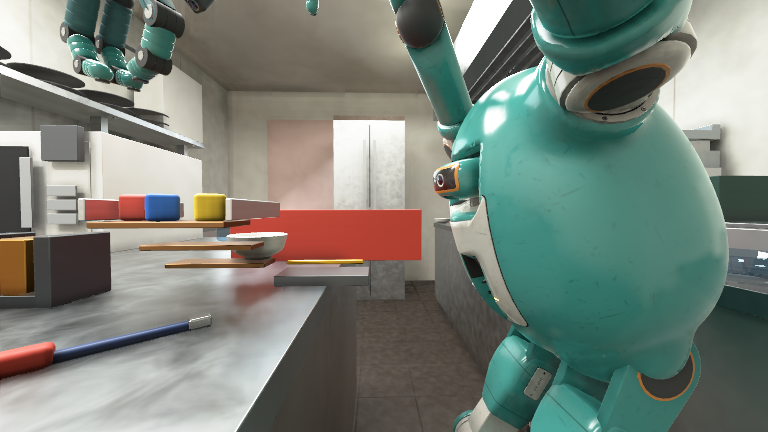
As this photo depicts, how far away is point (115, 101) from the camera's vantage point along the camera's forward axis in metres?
1.880

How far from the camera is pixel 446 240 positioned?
228.9 cm

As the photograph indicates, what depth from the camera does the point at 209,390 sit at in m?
0.192

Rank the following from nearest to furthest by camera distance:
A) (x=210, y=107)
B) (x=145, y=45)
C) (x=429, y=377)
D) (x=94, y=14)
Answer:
(x=145, y=45) → (x=94, y=14) → (x=429, y=377) → (x=210, y=107)

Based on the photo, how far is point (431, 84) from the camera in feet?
1.957

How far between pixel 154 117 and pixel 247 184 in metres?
1.506

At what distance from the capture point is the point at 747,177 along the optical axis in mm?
643

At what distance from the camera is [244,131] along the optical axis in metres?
3.627

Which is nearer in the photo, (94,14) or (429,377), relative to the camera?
(94,14)

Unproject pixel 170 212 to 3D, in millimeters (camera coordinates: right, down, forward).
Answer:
(-265, -4, 335)

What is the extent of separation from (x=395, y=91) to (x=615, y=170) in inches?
144.79

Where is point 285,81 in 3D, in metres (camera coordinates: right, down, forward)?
(-1.223, -1.671, 3.347)

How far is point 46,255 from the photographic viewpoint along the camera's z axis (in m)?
0.350

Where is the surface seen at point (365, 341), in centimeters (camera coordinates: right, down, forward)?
(-13.8, 93.6, 201.0)

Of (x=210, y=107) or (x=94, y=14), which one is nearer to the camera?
(x=94, y=14)

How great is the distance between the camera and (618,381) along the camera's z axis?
1.292ft

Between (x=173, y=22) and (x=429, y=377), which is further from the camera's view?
(x=429, y=377)

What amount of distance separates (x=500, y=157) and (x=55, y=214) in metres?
1.168

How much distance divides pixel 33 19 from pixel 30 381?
2.557 metres

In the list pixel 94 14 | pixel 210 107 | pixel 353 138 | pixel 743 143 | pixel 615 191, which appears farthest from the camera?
pixel 210 107

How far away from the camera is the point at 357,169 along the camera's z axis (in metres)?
2.916

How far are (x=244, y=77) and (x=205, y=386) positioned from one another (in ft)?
12.667

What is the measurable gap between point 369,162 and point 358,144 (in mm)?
229
